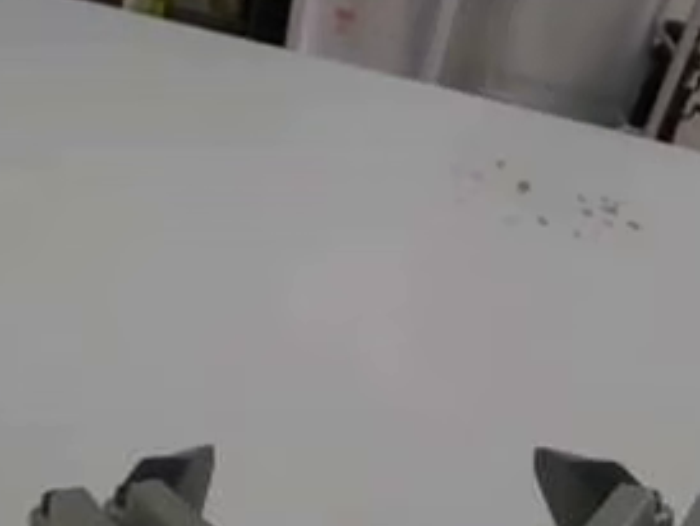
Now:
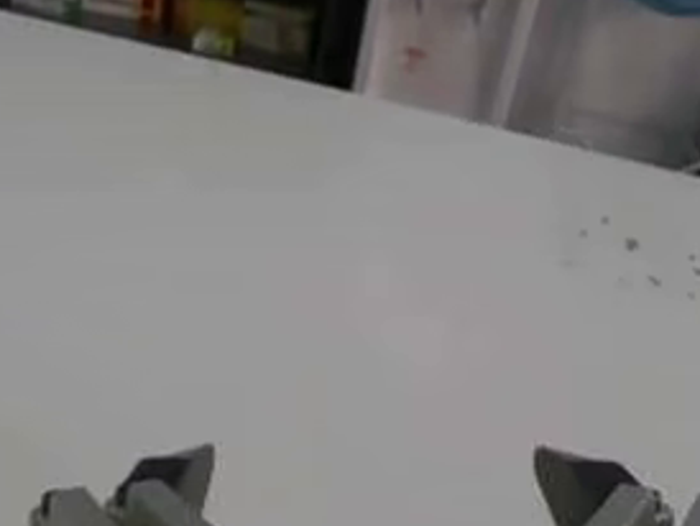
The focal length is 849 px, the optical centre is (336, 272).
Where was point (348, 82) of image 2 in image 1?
[285, 45]
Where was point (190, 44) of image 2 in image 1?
[121, 5]
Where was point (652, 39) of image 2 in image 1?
[581, 4]
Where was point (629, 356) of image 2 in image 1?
[512, 288]
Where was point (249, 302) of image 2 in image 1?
[139, 237]
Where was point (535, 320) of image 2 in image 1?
[423, 255]
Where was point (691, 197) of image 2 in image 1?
[590, 145]
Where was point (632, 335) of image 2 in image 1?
[517, 269]
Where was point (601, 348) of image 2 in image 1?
[486, 281]
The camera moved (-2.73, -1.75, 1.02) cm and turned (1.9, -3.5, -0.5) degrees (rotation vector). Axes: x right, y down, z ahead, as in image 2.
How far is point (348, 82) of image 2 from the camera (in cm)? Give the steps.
In image 1: (285, 45)
Lens distortion: small
Corrected for the turn = (285, 45) rotated by (-1.9, 3.5, 0.5) degrees = (339, 75)
Parallax in x = 339 − 348 = -9 px, too small to triangulate
Estimated depth ≈ 177.6 cm
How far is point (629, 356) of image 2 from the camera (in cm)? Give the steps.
In image 1: (512, 288)
Lens distortion: small
Corrected for the turn = (512, 288) rotated by (-1.9, 3.5, 0.5) degrees = (567, 318)
Parallax in x = 567 − 629 = -62 px
Pixels from centre = 567 − 336 = 231 px
Depth = (focal length × move right − pixels from centre × move ahead) / parallax = (849 × (-2.73) − 231 × 1.02) / (-62) = (-2317.77 − 235.62) / (-62) = -2553.39 / (-62) = 41.2 cm
